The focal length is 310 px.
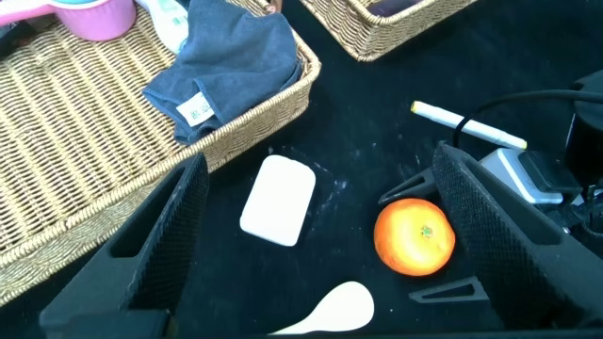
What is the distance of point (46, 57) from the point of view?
0.34 m

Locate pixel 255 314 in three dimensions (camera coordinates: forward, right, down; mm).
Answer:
(281, -37, 136)

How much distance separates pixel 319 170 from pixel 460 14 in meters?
0.37

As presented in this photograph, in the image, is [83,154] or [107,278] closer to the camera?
[107,278]

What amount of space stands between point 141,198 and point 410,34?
0.40 meters

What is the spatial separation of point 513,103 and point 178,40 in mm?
452

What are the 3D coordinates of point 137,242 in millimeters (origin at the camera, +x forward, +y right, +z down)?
(83, -44, 20)

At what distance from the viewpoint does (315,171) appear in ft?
1.13

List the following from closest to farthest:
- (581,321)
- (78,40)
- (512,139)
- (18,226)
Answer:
(581,321) < (18,226) < (78,40) < (512,139)

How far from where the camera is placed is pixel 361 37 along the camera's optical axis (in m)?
0.39

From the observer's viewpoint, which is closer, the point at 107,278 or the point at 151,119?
the point at 107,278

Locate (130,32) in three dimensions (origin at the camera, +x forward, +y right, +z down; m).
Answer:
(0.371, -0.203, -0.167)

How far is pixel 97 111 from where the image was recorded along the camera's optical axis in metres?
0.33

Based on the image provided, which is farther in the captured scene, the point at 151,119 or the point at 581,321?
the point at 151,119

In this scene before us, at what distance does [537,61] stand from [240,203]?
0.49 meters

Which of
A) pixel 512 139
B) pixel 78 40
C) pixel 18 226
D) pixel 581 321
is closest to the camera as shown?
pixel 581 321

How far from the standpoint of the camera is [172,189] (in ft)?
0.33

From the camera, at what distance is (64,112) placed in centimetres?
32.3

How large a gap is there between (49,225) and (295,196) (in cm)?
23.2

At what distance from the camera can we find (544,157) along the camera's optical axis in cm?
20.2

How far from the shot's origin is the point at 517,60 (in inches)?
18.01

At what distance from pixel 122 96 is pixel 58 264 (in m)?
0.18

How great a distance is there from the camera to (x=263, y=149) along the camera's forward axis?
0.35 meters
